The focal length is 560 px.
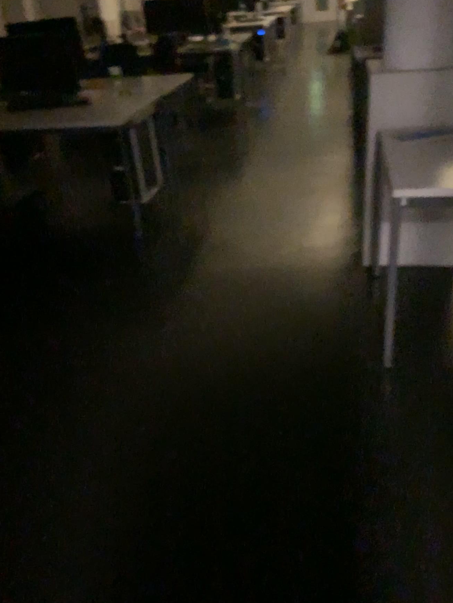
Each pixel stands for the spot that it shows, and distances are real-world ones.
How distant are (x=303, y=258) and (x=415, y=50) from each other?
3.84 feet

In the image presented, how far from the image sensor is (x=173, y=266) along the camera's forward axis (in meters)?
3.17

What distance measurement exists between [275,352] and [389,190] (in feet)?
2.68

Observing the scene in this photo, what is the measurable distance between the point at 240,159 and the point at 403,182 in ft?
10.1

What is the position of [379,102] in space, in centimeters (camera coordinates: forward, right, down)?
(259, 71, -93)

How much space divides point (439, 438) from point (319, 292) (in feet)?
3.50

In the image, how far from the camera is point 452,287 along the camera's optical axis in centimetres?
264

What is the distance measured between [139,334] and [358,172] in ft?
7.99

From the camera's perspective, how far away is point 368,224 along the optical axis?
10.6 feet

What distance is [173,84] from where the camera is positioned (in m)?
4.37

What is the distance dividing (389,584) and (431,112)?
1969 millimetres

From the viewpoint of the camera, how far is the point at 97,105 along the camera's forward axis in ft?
12.4

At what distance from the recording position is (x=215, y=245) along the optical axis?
3.37 meters

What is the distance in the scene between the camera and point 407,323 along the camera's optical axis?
2429 mm

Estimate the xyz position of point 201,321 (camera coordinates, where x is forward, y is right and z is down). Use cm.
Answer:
(262, -11, 9)

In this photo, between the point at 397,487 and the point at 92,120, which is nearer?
the point at 397,487

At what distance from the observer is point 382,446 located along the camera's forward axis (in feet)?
6.09

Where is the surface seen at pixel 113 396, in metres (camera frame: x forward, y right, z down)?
(2.21, -0.44, 0.37)

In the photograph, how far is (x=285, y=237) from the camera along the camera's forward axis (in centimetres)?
338
